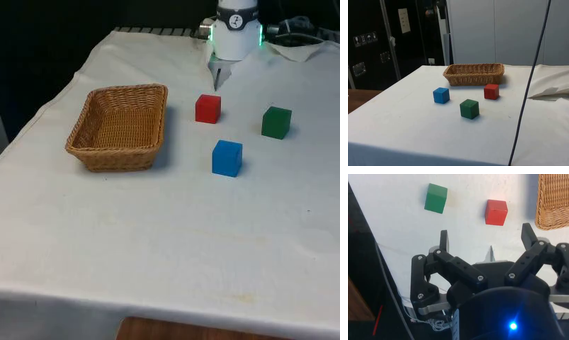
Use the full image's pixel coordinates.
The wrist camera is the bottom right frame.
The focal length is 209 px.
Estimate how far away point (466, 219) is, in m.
0.63
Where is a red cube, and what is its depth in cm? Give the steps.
Position in the image: (496, 212)
Edges: (494, 225), (497, 200)
Apparent size = √((497 - 494)² + (225 - 200)²) = 25 px
Actual size ≈ 6.7 cm
Distance = focal length × actual size / apparent size = 209 × 6.7 / 25 = 56.0 cm
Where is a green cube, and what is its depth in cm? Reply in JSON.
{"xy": [436, 198], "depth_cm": 52.6}
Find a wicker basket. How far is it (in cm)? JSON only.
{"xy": [551, 202], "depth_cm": 56.4}
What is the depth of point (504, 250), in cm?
71.4
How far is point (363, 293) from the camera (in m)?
1.24
